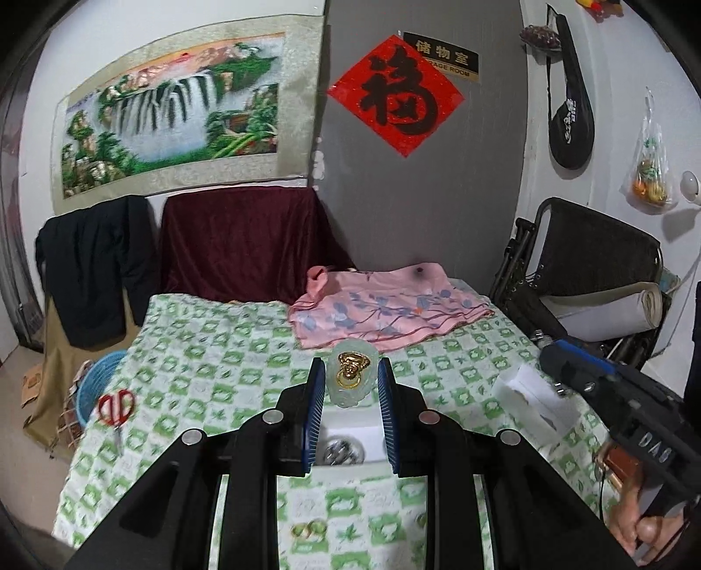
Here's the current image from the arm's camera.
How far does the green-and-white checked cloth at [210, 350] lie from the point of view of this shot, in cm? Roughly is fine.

50 cm from the camera.

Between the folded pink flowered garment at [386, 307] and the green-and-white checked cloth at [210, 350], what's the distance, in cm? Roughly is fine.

roughly 44 cm

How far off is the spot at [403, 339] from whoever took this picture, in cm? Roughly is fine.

I'd say 58 cm.

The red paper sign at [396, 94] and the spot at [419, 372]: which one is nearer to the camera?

The spot at [419, 372] sits closer.

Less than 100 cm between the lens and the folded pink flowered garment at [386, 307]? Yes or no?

yes

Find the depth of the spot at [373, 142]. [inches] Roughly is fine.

The camera is 29 in from the spot at [373, 142].

